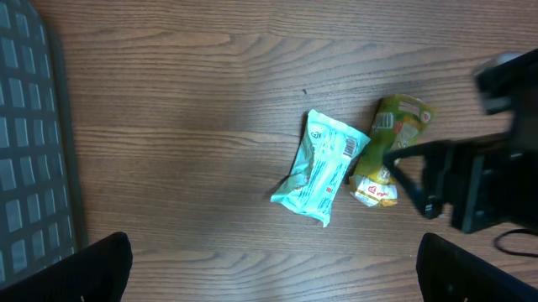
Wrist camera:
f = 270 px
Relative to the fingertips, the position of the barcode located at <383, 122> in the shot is higher.
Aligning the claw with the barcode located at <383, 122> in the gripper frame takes 13.7 cm right and 4.1 cm down.
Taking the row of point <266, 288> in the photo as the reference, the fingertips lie above it.
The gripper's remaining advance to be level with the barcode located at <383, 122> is 23.9 cm.
